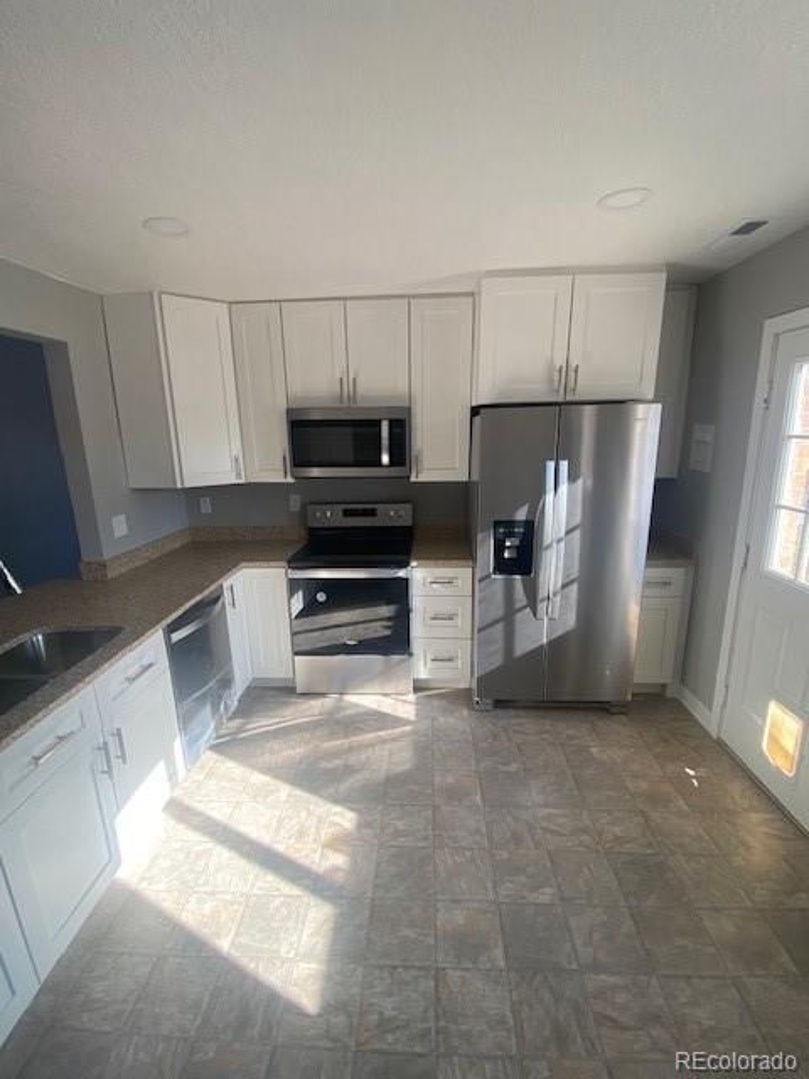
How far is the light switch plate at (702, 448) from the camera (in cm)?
257.8
